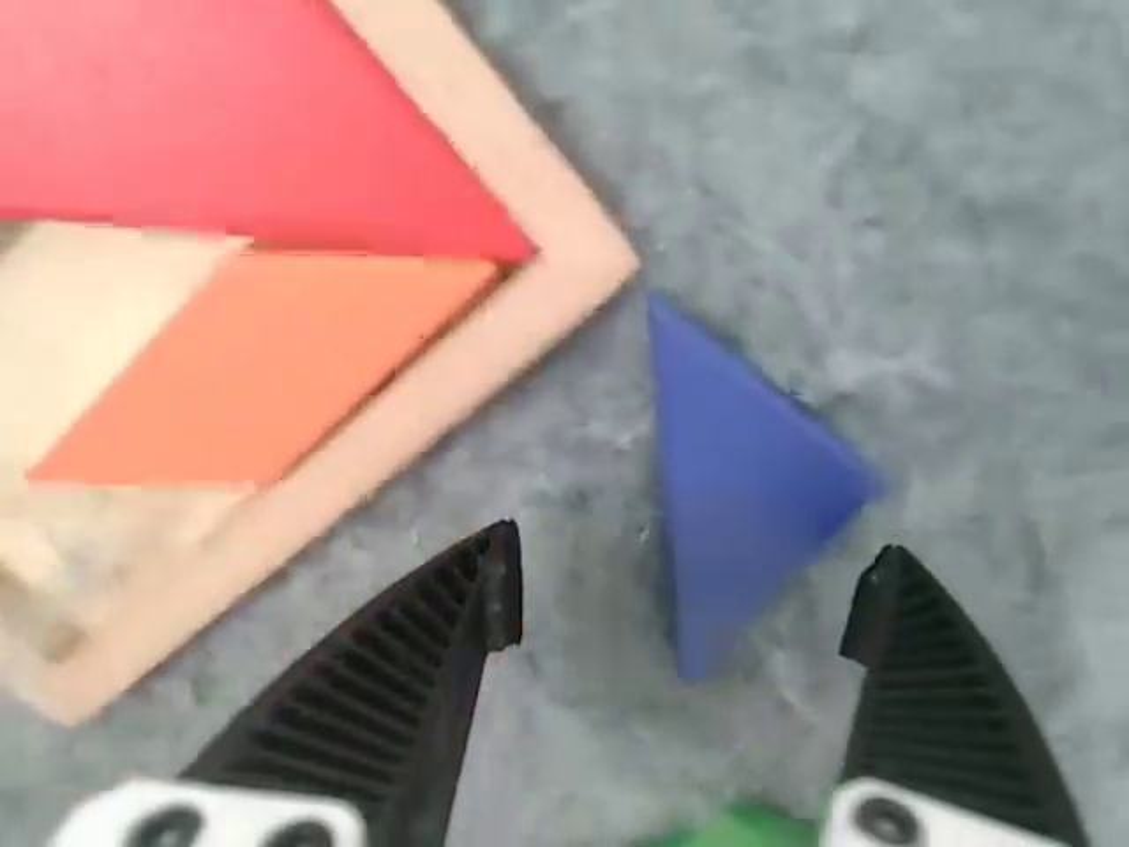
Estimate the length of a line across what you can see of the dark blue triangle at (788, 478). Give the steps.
True span ~ 3.7 cm
Edge pixels: (658, 486), (876, 474)
Apparent span = sqrt((876 - 658)**2 + (486 - 474)**2) = 218 px
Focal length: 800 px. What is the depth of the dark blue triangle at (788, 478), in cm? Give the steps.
Distance = focal length * true span / apparent span = 800 * 3.7 / 218 = 13.6 cm
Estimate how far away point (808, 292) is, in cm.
12.8
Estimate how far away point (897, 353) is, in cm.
13.3
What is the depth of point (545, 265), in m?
0.119
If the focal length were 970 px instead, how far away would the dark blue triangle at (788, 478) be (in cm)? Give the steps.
Distance = focal length * true span / apparent span = 970 * 3.7 / 218 = 16.5 cm
